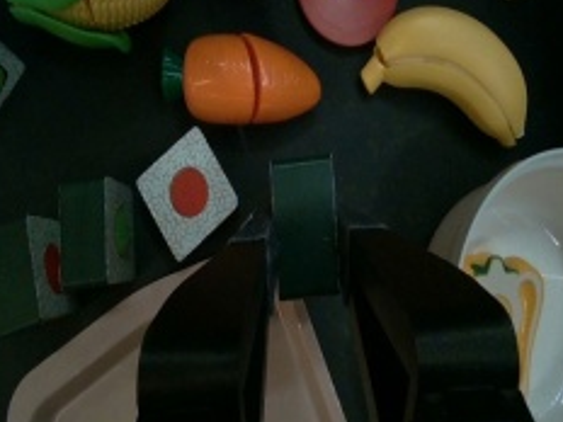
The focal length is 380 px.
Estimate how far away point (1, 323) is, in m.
0.151
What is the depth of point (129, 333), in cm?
17.6
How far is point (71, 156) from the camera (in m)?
0.191
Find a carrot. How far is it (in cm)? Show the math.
Location: (246, 78)
Edges: (182, 82), (313, 74)
Size in pixels = √((313 - 182)² + (82 - 74)²) = 131 px
Actual size ≈ 6.2 cm
Depth = focal length × actual size / size in pixels = 380 × 6.2 / 131 = 18.0 cm
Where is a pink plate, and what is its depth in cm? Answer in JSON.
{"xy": [74, 406], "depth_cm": 17.7}
